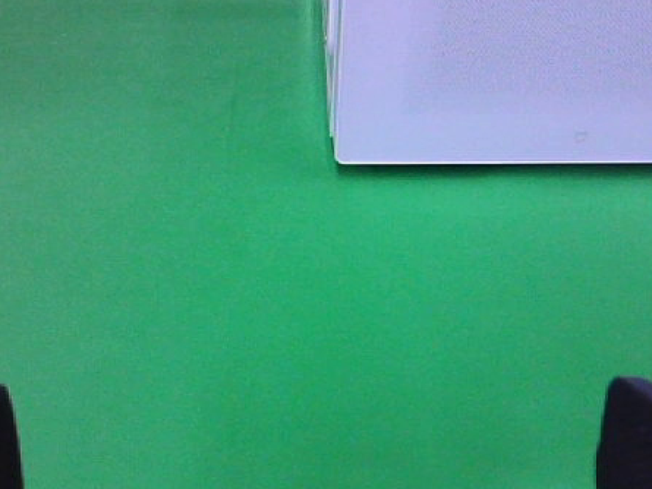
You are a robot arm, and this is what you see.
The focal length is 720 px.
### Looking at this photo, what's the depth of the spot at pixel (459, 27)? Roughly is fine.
about 443 millimetres

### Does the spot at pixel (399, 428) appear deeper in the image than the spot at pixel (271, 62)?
no

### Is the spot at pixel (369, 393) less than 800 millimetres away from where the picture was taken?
yes

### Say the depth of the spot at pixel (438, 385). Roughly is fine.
about 400 millimetres

